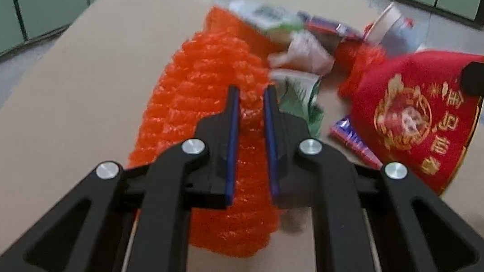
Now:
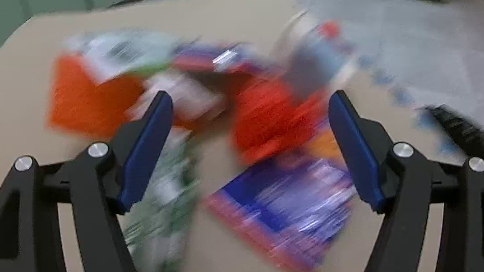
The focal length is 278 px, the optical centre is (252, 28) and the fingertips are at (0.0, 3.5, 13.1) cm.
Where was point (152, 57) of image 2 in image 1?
[291, 19]
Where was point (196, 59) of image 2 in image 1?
[324, 25]
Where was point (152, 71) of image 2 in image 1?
[292, 29]
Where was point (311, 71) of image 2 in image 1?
[400, 47]
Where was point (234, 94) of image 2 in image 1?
[345, 57]
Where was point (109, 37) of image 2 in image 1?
[247, 1]
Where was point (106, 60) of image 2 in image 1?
[257, 16]
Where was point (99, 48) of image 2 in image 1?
[242, 8]
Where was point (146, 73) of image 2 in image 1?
[289, 30]
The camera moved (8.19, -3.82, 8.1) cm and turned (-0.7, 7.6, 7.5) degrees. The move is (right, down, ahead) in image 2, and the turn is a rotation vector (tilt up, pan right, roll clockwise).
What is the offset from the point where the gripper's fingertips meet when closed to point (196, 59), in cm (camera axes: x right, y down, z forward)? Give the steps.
In image 1: (324, 25)
Lens distortion: small
Without the rotation = (324, 25) rotated by (0.7, -7.6, -7.5) degrees = (285, 15)
Shift in x = 285 - 196 = 89 px
Pixels from centre = 285 - 252 = 33 px
Depth = (focal length · move right - pixels from centre · move ahead) / shift = (278 · 8.19 - 33 · 8.1) / 89 = (2276.82 - 267.3) / 89 = 2009.52 / 89 = 22.6 cm
Right of the camera = (x - centre x) · depth / focal length = (196 - 252) · 22.6 / 278 = -4.6 cm
Down from the camera = (y - centre y) · depth / focal length = (59 - 28) · 22.6 / 278 = 2.5 cm
Offset = (right, down, depth) - fingertips = (-4.6, 2.5, 22.6) - (0.0, 3.5, 13.1) = (-4.6, -1.0, 9.5) cm
Between the fingers? no
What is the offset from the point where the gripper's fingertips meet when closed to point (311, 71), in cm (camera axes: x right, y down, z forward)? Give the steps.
In image 1: (400, 47)
Lens distortion: too large to triangulate
Estimated depth ≈ 23.6 cm
Right of the camera ≈ 5.2 cm
Down from the camera ≈ 3.7 cm
Offset = (right, down, depth) - fingertips = (5.2, 3.7, 23.6) - (0.0, 3.5, 13.1) = (5.2, 0.2, 10.5) cm
Between the fingers? no
